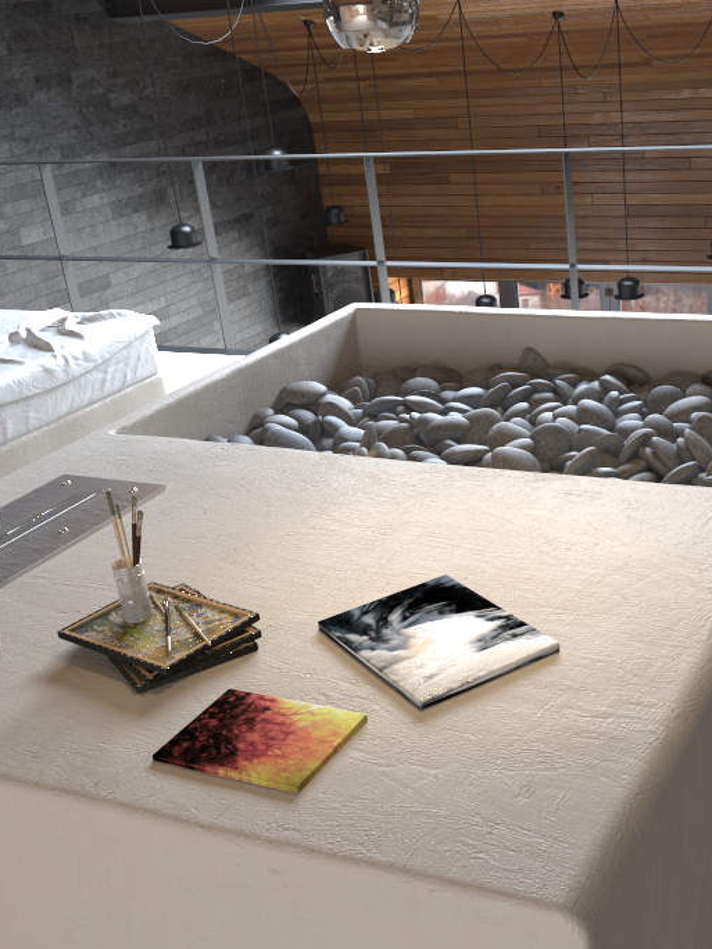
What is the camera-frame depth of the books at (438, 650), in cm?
204.1
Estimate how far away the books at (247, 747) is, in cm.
180.3
